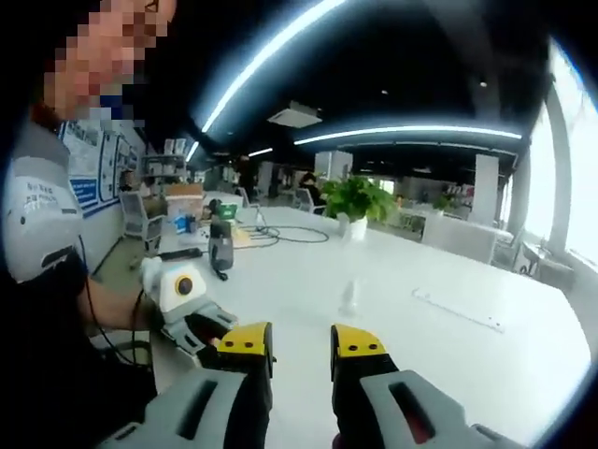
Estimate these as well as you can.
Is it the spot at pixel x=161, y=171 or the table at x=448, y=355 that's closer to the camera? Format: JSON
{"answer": "table at x=448, y=355"}

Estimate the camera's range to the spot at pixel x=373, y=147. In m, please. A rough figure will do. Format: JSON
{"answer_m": 5.0}

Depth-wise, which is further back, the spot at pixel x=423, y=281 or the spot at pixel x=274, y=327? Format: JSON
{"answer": "spot at pixel x=423, y=281"}

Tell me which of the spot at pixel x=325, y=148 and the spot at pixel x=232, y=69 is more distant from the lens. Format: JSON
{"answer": "spot at pixel x=325, y=148"}

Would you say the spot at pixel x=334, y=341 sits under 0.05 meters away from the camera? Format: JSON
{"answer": false}

